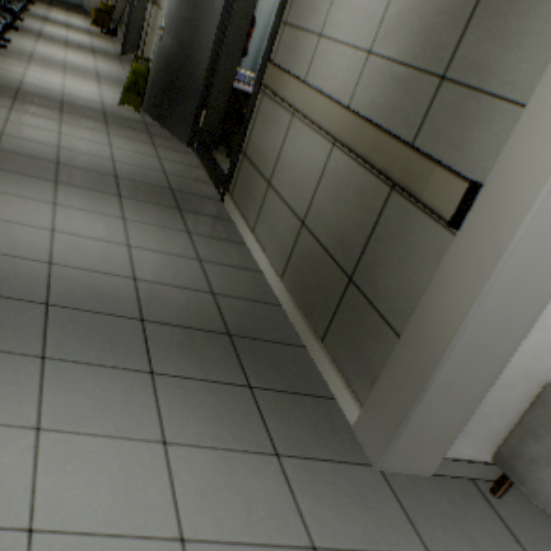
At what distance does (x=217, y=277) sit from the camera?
13.2 ft

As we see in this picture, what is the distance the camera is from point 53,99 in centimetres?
720

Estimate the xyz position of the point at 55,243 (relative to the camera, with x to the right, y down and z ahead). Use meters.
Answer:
(-1.37, -0.19, 3.65)

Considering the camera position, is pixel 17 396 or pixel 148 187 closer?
pixel 17 396

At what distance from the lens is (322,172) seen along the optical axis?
12.8 ft

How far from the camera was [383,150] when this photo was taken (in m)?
3.19

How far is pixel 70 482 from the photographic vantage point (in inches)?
75.2

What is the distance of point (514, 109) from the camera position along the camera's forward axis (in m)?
2.50

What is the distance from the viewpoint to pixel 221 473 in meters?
2.24

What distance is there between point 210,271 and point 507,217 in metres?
2.15

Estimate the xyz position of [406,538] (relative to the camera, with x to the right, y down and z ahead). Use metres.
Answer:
(0.51, 1.03, 2.28)

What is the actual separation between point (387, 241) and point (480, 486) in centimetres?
123

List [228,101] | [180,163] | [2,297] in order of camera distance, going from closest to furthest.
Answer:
[2,297], [180,163], [228,101]

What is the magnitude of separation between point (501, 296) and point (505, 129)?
62 cm

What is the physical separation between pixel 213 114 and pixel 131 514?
5674 mm

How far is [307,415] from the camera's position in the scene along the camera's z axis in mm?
2857

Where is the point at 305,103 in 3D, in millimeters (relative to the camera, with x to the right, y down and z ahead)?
(157, -1064, 4238)

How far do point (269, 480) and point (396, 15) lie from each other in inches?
97.1

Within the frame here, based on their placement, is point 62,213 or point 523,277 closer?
point 523,277

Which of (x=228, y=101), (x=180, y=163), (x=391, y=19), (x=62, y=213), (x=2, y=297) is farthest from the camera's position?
(x=228, y=101)

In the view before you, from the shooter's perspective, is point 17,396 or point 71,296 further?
point 71,296

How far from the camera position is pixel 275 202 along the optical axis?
177 inches

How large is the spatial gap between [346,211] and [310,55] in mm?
1470
